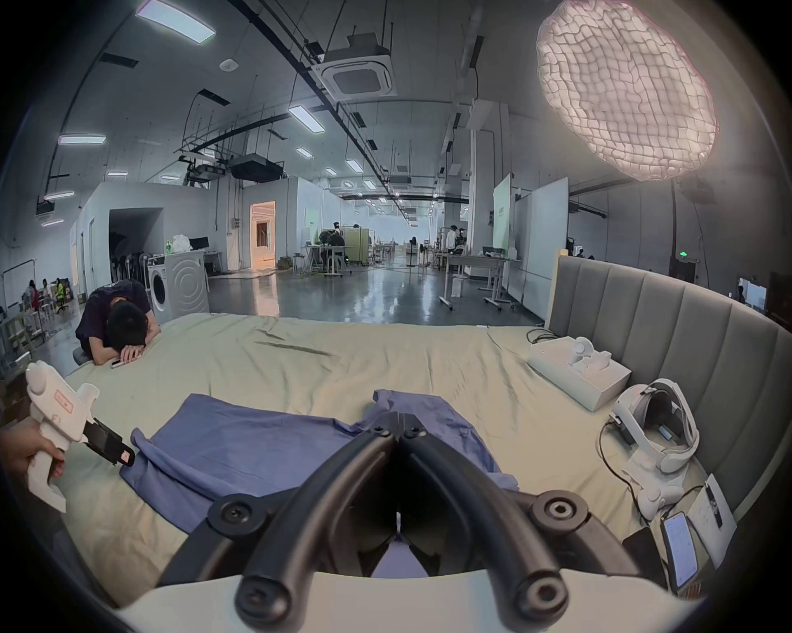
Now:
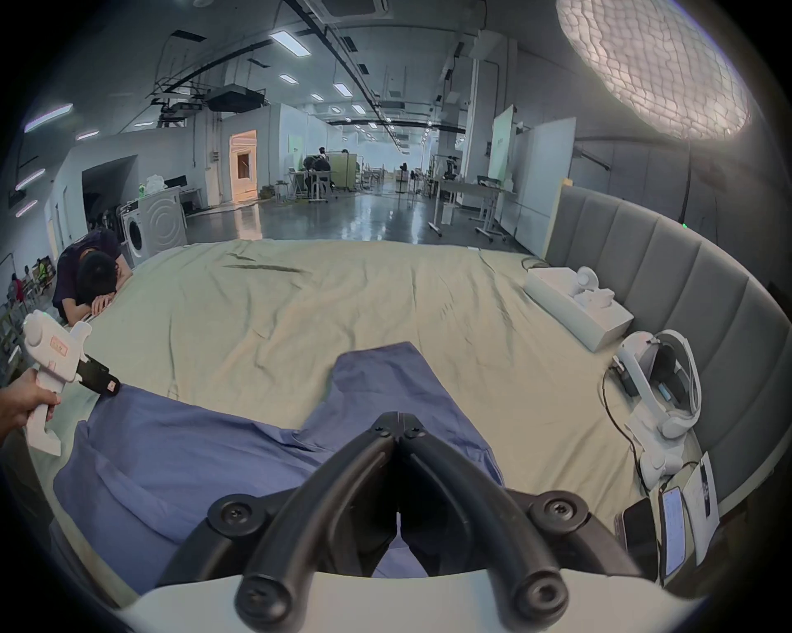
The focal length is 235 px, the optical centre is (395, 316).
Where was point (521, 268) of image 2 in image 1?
[526, 342]
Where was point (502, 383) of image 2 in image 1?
[508, 449]
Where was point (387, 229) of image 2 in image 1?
[399, 304]
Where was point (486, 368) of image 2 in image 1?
[494, 437]
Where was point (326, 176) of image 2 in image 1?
[341, 251]
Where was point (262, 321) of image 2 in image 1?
[299, 399]
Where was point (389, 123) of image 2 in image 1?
[397, 197]
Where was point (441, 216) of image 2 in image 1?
[450, 289]
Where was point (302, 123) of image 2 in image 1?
[318, 196]
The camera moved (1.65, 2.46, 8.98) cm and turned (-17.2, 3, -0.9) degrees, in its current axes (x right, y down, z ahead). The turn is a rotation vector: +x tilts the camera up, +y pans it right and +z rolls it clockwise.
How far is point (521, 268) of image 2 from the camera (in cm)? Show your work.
Match in image 1: (526, 342)
Lens distortion: too large to triangulate
Estimated depth ≈ 76.4 cm
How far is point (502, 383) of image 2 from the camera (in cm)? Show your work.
Match in image 1: (508, 449)
Lens distortion: too large to triangulate
Estimated depth ≈ 33.3 cm
